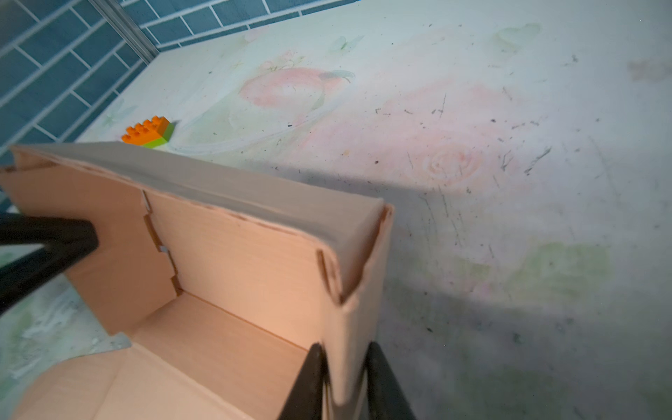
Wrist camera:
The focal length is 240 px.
the box at [236, 254] z-depth (mm):
128
depth of the point at [605, 71] (mm):
181
Euclidean the box at [236, 254]–the point at [351, 385] (mm):
85
